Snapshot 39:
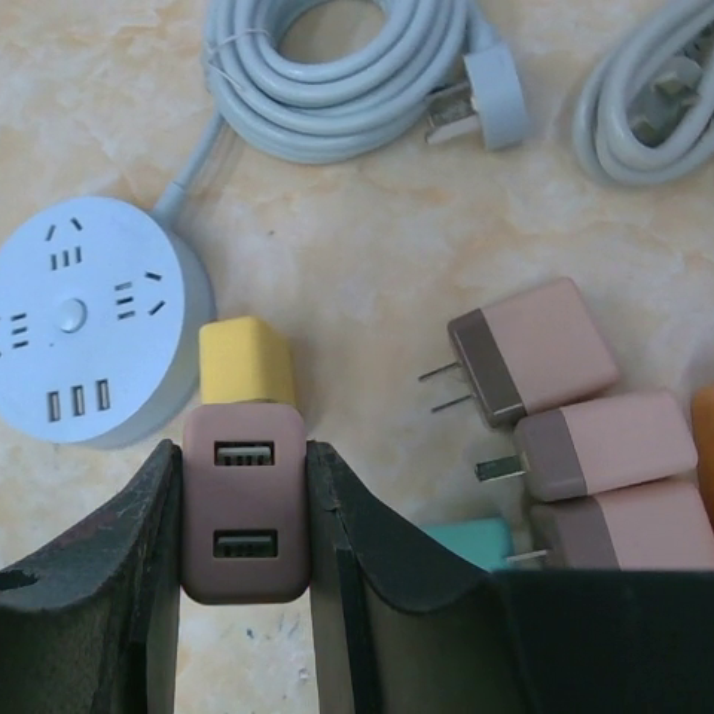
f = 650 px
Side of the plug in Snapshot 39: right.
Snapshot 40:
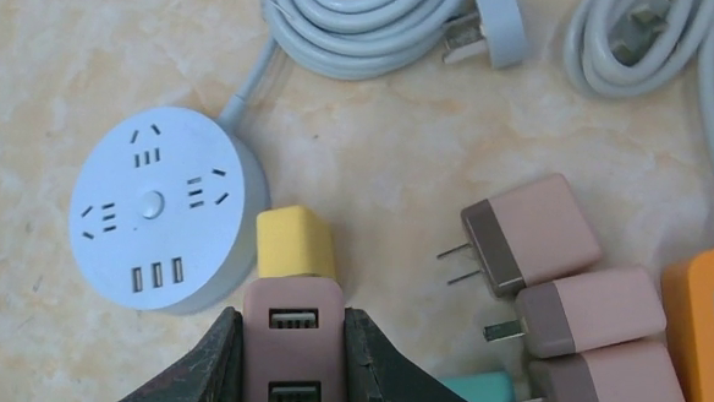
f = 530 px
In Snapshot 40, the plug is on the right.
